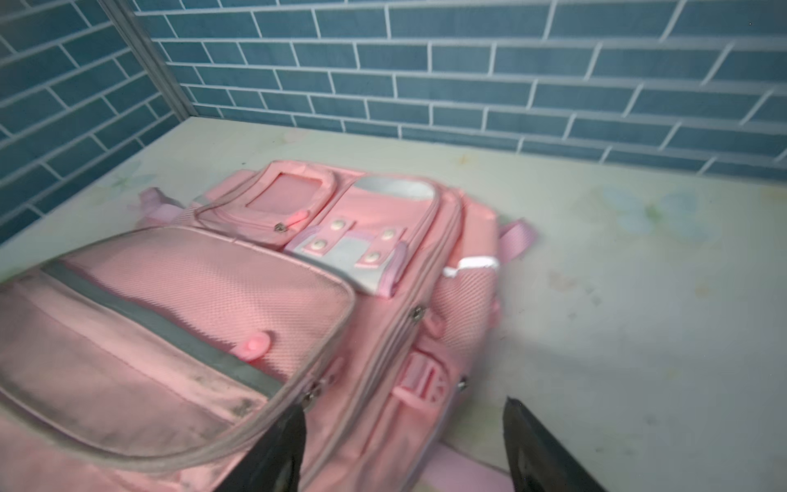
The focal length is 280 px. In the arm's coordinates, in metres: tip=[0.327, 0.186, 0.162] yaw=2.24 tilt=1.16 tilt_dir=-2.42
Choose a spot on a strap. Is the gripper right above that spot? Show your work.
Strap: at (517, 234)
Where the gripper would land: (418, 453)
Offset right in the picture ≈ 0.126 m
Offset up in the picture ≈ 0.204 m
Picture right, in the arm's axes = (cos(yaw), sin(yaw)) = (cos(2.24), sin(2.24)) = (-0.620, 0.784)
Picture up, in the arm's axes = (-sin(yaw), cos(yaw)) = (-0.784, -0.620)
Move = offset right × picture right + offset up × picture up = 0.126 × (-0.620, 0.784) + 0.204 × (-0.784, -0.620) = (-0.238, -0.028) m
Goal = tip + move = (0.327, 0.186) + (-0.238, -0.028) = (0.089, 0.158) m
Length of the move = √((-0.238)² + (-0.028)²) = 0.240 m
Lined up (within 0.02 m)? 0.240 ≥ 0.02, so no
